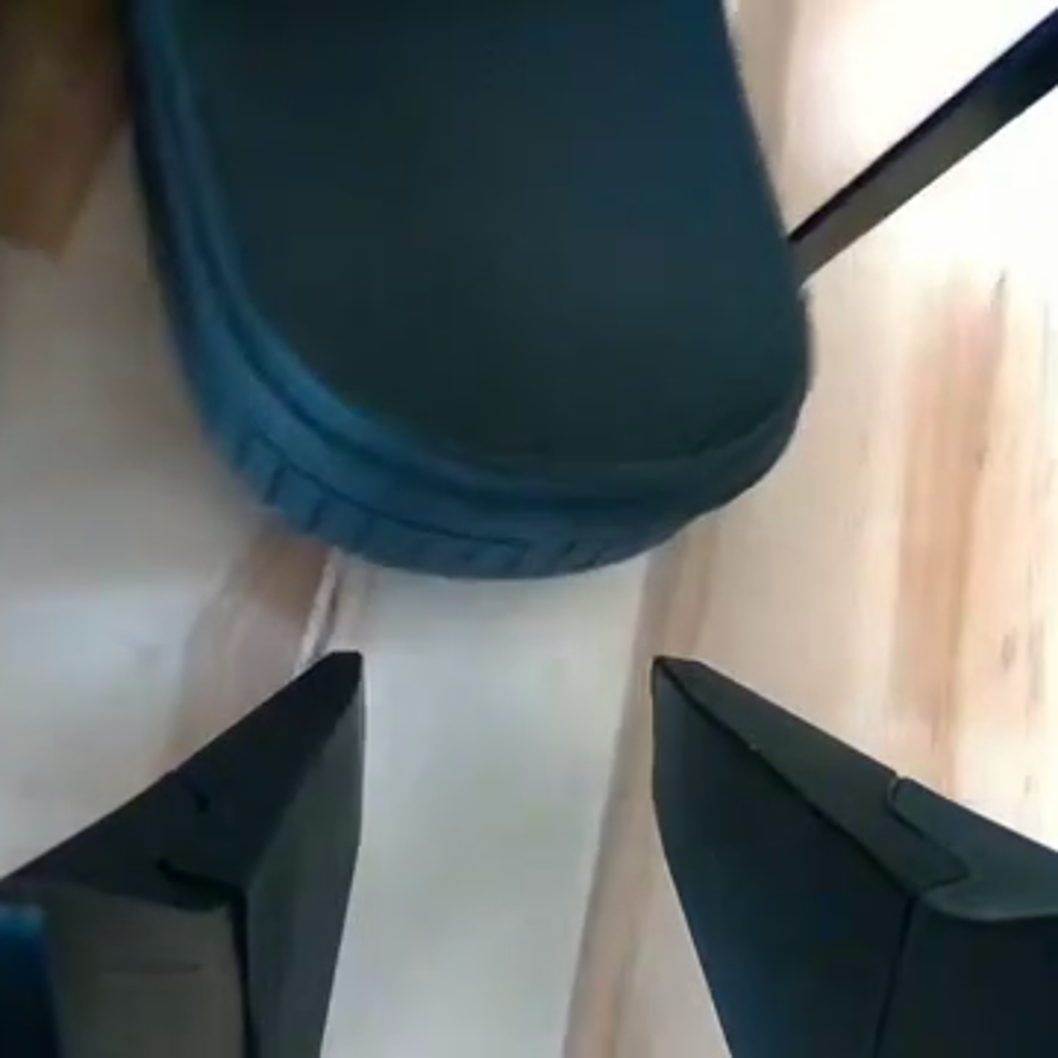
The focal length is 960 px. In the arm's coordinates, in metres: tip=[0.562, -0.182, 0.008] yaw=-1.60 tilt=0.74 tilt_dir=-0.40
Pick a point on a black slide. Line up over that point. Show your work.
Black slide: at (459, 265)
Going straight down, the gripper lands at: (474, 722)
Offset right in the picture ≈ -0.014 m
Offset up in the picture ≈ 0.045 m
Picture right, in the arm's axes = (cos(yaw), sin(yaw)) = (cos(-1.60), sin(-1.60)) = (-0.029, -1.000)
Picture up, in the arm's axes = (-sin(yaw), cos(yaw)) = (1.000, -0.029)
Move = offset right × picture right + offset up × picture up = -0.014 × (-0.029, -1.000) + 0.045 × (1.000, -0.029) = (0.045, 0.013) m
Target = tip + move = (0.562, -0.182) + (0.045, 0.013) = (0.607, -0.169) m
Distance to move = √(0.045² + 0.013²) = 0.047 m
Lined up to begin with (within 0.02 m)? 0.047 ≥ 0.02, so no
